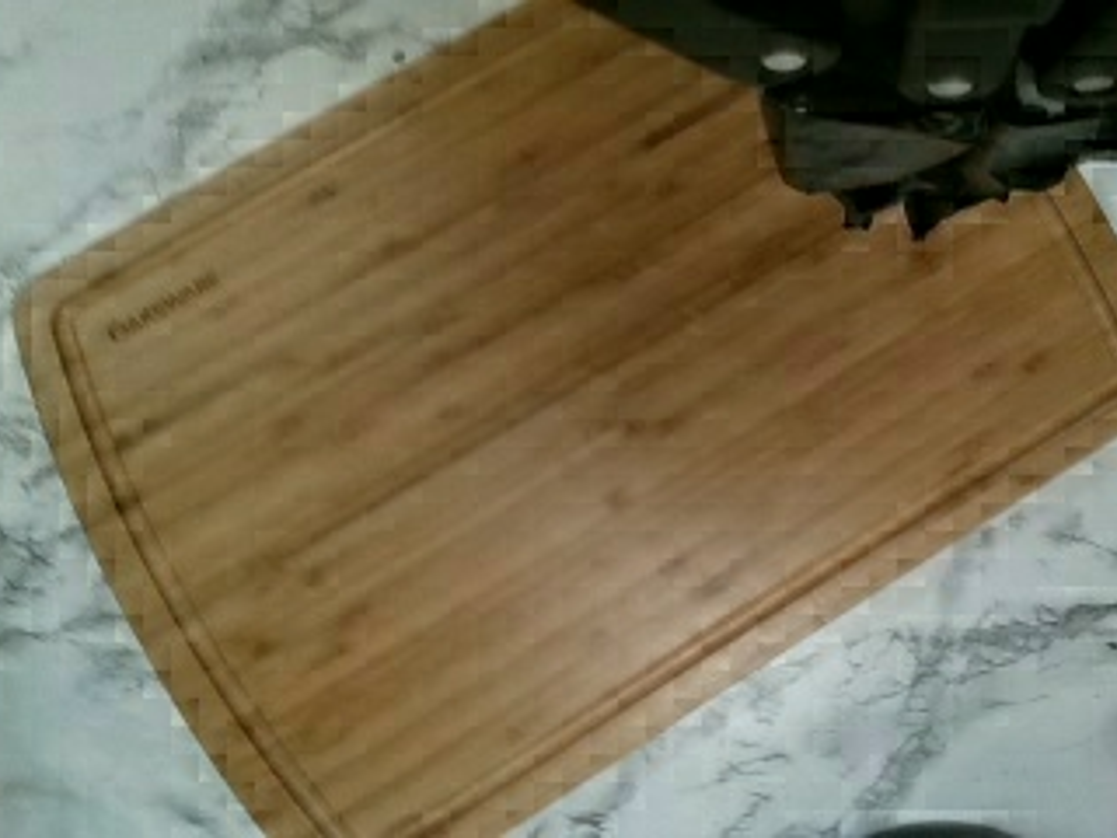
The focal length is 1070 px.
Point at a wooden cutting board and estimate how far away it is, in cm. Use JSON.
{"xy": [514, 420], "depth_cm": 43.7}
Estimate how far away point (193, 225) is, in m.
0.453
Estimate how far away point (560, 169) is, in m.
0.457
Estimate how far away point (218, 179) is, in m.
0.458
